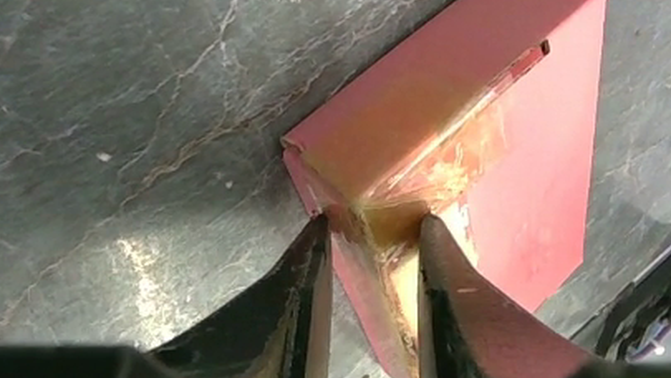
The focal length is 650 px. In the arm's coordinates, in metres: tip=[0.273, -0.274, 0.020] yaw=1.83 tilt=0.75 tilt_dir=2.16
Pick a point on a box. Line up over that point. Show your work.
Box: pixel (468, 126)
Going straight down, the gripper lands at: (371, 234)
Error right in the image: about 0.019 m
Error up in the image: about 0.026 m
Image right, in the arm's axes = (cos(yaw), sin(yaw)) = (cos(1.83), sin(1.83)) = (-0.256, 0.967)
Image up, in the arm's axes = (-sin(yaw), cos(yaw)) = (-0.967, -0.256)
Move = error right * image right + error up * image up = 0.019 * (-0.256, 0.967) + 0.026 * (-0.967, -0.256) = (-0.030, 0.012) m
Goal = tip + move = (0.273, -0.274) + (-0.030, 0.012) = (0.243, -0.262) m
Length of the move = sqrt((-0.030)^2 + 0.012^2) = 0.032 m
Lined up before the move (within 0.02 m)? 0.032 >= 0.02, so no
